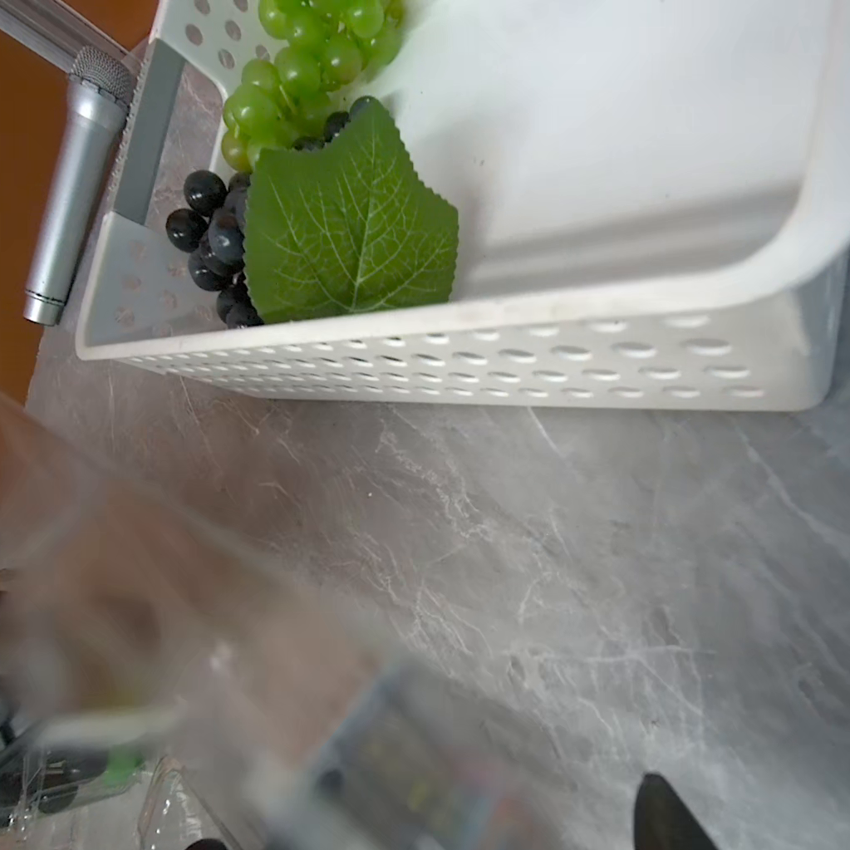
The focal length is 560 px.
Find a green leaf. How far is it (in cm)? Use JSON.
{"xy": [348, 226], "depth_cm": 18.3}
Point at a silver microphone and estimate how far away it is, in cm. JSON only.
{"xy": [99, 77], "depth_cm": 49.2}
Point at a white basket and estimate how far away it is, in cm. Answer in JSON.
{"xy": [664, 154], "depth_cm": 18.4}
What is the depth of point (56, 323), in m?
0.552
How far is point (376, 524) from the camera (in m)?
0.239
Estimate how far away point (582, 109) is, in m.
0.207
